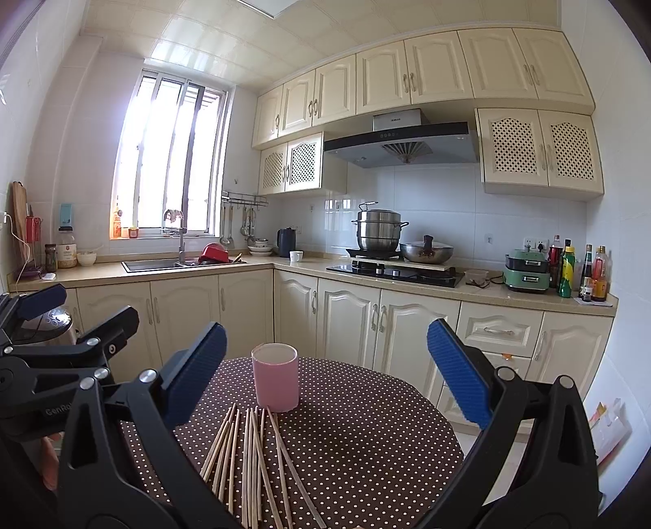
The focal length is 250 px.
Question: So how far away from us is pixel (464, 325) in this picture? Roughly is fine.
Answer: The range from the camera to pixel (464, 325) is 98 centimetres.

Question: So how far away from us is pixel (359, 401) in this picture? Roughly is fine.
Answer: The range from the camera to pixel (359, 401) is 42 centimetres.

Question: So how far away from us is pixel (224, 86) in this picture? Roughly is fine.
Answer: The range from the camera to pixel (224, 86) is 183 centimetres.

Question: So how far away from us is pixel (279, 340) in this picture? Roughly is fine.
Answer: The range from the camera to pixel (279, 340) is 175 centimetres.

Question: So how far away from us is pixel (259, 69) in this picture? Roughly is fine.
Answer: The range from the camera to pixel (259, 69) is 165 centimetres.

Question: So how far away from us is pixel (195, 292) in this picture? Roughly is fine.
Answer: The range from the camera to pixel (195, 292) is 127 centimetres.

